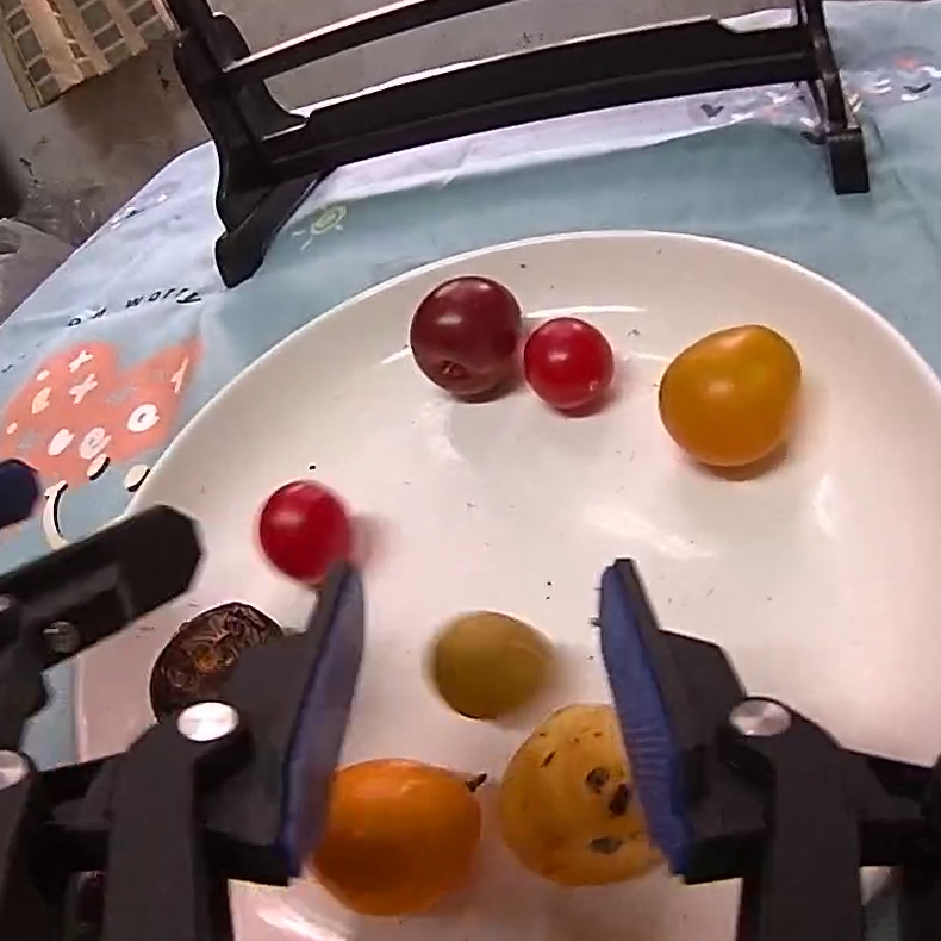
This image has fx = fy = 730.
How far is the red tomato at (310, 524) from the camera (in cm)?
21.4
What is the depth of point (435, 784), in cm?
13.5
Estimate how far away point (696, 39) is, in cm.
33.2
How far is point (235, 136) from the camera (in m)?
0.418
